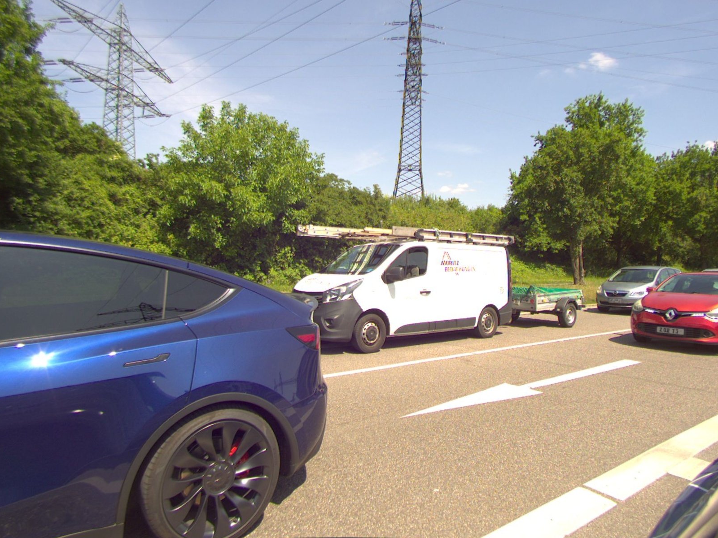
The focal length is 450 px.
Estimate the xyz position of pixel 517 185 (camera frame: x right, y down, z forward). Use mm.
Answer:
(12418, -6321, 35252)

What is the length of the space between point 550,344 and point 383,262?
3597 mm

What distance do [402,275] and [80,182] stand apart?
53.4ft

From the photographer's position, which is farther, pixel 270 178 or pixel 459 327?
pixel 270 178

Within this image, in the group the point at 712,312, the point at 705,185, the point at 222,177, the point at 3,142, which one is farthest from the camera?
the point at 705,185

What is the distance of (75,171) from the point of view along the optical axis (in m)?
18.5

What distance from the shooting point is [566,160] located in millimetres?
21329

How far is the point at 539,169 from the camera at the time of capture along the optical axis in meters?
20.3

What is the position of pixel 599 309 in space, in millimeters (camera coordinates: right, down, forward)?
(8486, 1363, 16023)

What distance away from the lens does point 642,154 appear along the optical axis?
35326 mm

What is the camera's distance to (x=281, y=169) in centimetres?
1806

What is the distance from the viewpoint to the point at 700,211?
30.9m

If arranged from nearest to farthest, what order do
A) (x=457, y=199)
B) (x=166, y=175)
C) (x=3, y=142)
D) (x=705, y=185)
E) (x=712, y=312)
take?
(x=712, y=312) → (x=3, y=142) → (x=166, y=175) → (x=705, y=185) → (x=457, y=199)

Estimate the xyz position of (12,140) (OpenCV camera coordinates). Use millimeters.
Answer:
(-10767, -3853, 13451)

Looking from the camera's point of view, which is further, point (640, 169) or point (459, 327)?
point (640, 169)

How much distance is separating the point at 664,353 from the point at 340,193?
1922 centimetres

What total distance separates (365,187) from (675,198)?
23.9 meters

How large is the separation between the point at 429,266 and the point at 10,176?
1560cm

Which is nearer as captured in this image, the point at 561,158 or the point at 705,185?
the point at 561,158

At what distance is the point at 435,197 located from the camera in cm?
3843

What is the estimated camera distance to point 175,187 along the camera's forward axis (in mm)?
18984

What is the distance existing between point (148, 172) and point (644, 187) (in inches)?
1282

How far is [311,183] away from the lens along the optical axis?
67.3ft
